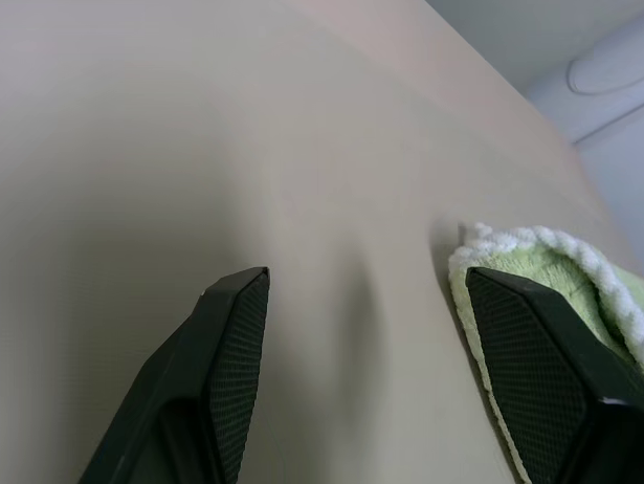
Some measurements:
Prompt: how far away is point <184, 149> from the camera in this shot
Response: 12.6 cm

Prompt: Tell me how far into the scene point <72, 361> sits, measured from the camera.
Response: 8.2 cm

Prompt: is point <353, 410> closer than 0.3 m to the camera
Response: yes

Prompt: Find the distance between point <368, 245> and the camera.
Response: 16.2 cm

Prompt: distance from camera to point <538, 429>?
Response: 6.9 cm

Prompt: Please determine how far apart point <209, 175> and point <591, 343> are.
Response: 10.7 cm

